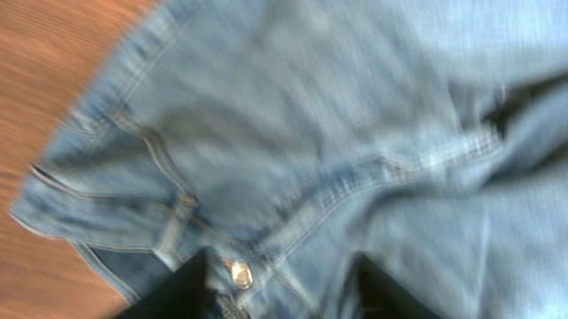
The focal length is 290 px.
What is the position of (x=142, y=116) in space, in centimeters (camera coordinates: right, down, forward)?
(-10.4, -3.2, 21.0)

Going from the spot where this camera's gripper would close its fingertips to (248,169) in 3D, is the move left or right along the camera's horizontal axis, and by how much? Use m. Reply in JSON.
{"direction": "left", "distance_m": 0.027}

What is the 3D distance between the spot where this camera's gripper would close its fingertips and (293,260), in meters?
0.155

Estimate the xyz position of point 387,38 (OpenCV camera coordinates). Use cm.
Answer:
(7.2, -8.6, 20.2)

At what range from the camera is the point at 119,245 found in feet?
0.771

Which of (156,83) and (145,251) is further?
(145,251)

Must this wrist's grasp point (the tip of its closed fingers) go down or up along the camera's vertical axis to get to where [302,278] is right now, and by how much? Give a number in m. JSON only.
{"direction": "down", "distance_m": 0.068}

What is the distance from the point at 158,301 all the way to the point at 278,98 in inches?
6.49

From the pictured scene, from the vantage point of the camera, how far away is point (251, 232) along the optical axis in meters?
0.234

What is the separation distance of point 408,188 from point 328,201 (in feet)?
0.216

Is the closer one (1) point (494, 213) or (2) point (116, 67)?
(2) point (116, 67)

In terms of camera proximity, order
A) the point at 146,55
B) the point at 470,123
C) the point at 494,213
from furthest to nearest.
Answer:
the point at 494,213 > the point at 470,123 > the point at 146,55

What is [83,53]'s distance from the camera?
197 millimetres

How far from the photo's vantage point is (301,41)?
0.201 metres

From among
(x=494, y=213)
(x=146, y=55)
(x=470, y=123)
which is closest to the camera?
(x=146, y=55)

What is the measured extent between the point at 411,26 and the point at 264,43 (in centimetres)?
10.3

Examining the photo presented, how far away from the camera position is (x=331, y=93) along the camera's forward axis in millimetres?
211

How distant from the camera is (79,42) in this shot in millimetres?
195

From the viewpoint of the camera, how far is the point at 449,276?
0.837ft

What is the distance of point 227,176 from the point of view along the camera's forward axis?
222 millimetres

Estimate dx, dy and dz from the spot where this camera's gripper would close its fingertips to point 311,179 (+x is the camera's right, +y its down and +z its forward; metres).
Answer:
(0.021, -0.019, 0.129)

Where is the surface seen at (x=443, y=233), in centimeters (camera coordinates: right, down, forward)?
(13.5, 6.2, 24.4)

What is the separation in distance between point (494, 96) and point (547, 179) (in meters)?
0.088

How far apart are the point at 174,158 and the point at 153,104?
42 mm

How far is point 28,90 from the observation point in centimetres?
20.2
